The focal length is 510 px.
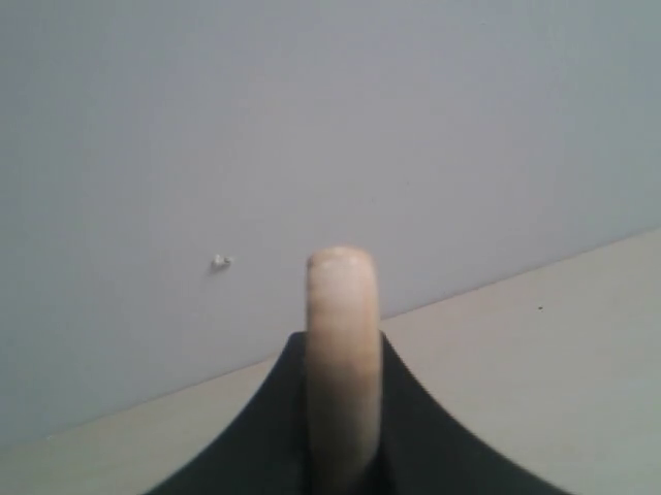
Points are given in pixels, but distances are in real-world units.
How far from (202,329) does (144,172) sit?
188 millimetres

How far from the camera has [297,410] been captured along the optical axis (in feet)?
0.272

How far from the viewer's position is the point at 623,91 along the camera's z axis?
1.378 ft

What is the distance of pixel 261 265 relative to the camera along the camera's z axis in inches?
20.92

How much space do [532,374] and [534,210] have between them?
0.531 feet

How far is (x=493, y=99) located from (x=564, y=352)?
0.211m

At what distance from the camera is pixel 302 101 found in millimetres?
455

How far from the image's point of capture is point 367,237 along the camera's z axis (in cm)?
50.2

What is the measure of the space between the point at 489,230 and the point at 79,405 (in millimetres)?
544

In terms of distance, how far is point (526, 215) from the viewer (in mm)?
473

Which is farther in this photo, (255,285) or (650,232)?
(255,285)

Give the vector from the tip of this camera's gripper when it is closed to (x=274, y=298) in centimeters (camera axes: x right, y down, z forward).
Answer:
(-6.0, 4.2, 42.7)

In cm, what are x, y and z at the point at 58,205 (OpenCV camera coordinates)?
(-28.1, -2.4, 53.3)

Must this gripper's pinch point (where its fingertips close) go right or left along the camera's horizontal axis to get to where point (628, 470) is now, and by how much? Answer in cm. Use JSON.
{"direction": "right", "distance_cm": 16.1}

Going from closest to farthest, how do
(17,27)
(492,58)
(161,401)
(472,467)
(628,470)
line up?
(472,467), (628,470), (492,58), (17,27), (161,401)

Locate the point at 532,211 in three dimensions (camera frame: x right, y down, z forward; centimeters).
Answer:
(18.7, -1.5, 47.1)

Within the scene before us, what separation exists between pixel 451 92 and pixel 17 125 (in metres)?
0.414

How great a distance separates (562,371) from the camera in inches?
14.29

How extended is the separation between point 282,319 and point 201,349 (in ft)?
0.353

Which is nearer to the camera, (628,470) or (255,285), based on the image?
(628,470)

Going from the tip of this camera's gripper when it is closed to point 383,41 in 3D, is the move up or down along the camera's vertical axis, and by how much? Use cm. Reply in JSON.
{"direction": "up", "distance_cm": 18.9}

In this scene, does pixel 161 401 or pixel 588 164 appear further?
pixel 161 401

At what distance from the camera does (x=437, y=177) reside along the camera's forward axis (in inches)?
18.43

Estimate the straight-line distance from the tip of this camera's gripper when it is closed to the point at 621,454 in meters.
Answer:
0.253

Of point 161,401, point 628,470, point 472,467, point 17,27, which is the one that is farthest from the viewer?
point 161,401

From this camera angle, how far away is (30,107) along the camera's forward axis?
49.2cm

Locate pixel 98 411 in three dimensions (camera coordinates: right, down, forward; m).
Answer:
(-0.291, 0.233, 0.650)
